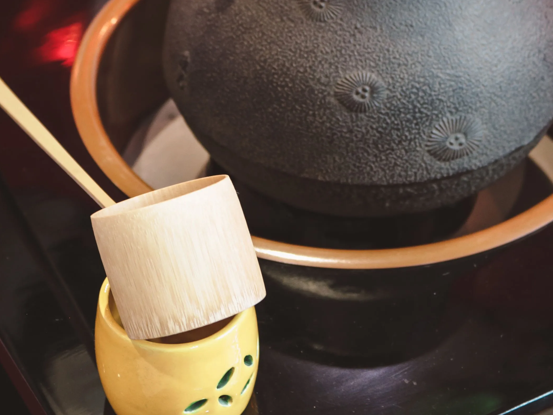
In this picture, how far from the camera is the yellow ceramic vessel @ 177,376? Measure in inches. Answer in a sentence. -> The camera is separated from the yellow ceramic vessel @ 177,376 by 17.7 inches.
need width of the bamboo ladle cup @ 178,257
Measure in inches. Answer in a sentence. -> A gripper closing on the bamboo ladle cup @ 178,257 needs an opening of about 2.2 inches.
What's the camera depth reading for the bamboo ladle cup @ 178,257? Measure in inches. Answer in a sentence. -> Measured from the camera, the bamboo ladle cup @ 178,257 is 16.9 inches away.
